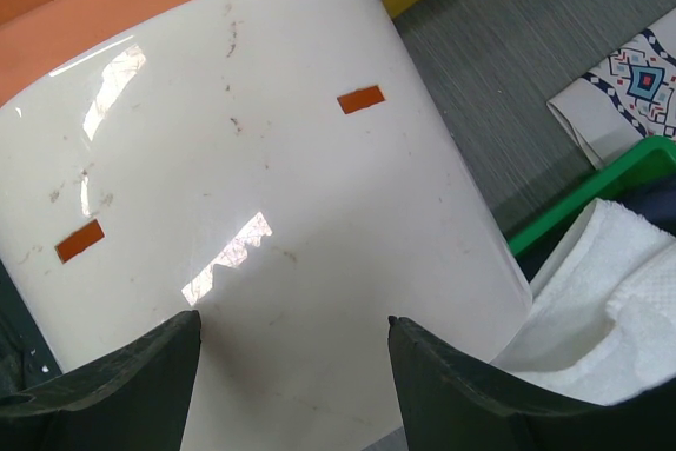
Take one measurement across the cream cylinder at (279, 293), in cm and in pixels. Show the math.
Actual span: about 15.4 cm
Edge pixels: (134, 27), (364, 448)
Span in pixels = sqrt((364 - 134)^2 + (448 - 27)^2) = 480 px
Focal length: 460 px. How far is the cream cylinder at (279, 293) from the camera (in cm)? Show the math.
Depth = focal length * actual span / span in pixels = 460 * 15.4 / 480 = 14.8 cm
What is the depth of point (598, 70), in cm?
38.7
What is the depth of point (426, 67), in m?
0.393
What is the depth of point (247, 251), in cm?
14.2
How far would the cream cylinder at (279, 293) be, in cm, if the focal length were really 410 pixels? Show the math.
Depth = focal length * actual span / span in pixels = 410 * 15.4 / 480 = 13.2 cm
